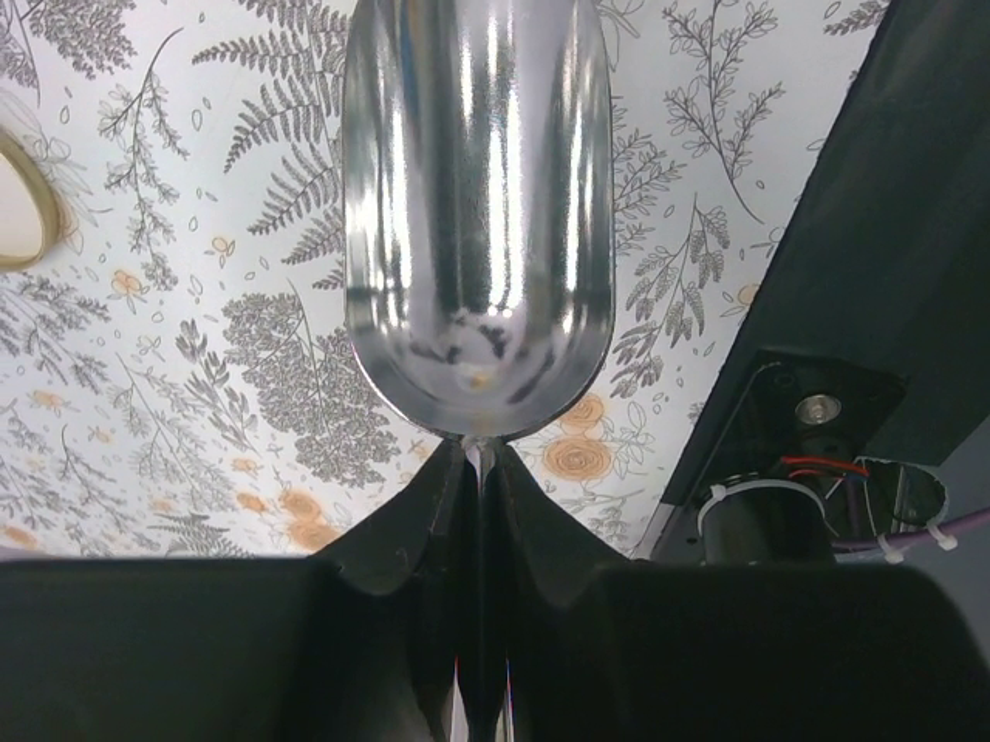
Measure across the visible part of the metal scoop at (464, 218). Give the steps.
True size: about 5.5 cm
Edge pixels: (347, 221), (611, 216)
Apparent size = sqrt((611 - 347)^2 + (221 - 216)^2) = 264 px
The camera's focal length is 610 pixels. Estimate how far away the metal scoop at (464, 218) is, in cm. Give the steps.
Depth = focal length * true size / apparent size = 610 * 5.5 / 264 = 12.7 cm
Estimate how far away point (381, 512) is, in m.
0.095
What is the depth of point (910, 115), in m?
0.202
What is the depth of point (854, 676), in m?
0.030
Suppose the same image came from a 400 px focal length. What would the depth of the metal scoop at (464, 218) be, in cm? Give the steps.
Depth = focal length * true size / apparent size = 400 * 5.5 / 264 = 8.3 cm
